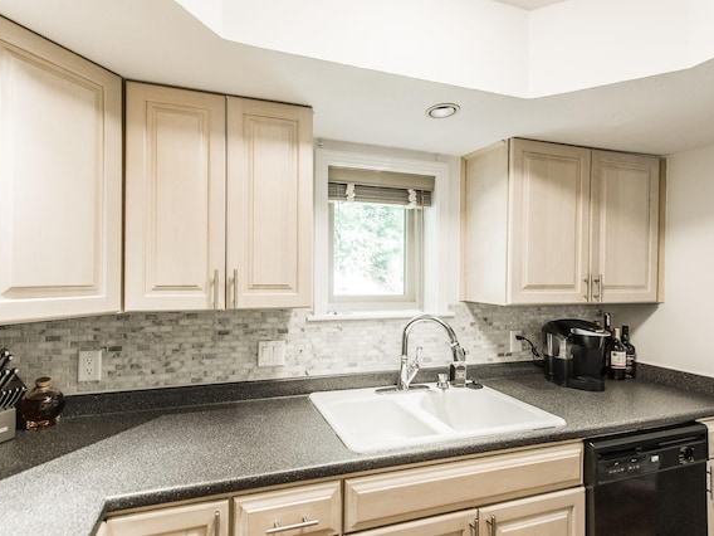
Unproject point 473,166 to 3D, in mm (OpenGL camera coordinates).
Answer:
(586, 513, -2050)

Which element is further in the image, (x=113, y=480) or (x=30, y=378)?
(x=30, y=378)

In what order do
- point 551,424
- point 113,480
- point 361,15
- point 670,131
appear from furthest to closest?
point 670,131 > point 551,424 > point 361,15 > point 113,480

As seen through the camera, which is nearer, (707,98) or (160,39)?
(160,39)

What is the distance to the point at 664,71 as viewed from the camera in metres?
1.27

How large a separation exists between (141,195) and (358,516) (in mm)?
1176

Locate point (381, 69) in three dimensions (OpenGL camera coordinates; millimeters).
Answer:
(73, 601, -1217)

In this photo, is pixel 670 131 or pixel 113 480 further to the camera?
pixel 670 131

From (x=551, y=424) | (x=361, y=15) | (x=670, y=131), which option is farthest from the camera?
(x=670, y=131)

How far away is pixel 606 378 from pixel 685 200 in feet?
3.18

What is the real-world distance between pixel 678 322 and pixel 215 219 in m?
2.25

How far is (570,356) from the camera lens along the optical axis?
75.9 inches

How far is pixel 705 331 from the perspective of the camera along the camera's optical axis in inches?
76.3

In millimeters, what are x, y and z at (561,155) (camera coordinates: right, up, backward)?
(941, 520, -1883)

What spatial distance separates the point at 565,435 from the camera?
54.3 inches

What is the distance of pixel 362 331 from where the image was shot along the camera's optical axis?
1.88 metres

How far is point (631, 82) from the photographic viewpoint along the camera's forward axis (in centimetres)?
133

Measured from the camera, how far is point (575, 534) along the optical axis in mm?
1396

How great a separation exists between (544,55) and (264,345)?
4.96ft

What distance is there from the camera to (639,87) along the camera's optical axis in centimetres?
137

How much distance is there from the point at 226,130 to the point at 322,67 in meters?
0.40

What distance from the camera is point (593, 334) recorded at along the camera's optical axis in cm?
187

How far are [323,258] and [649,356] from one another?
1822 mm
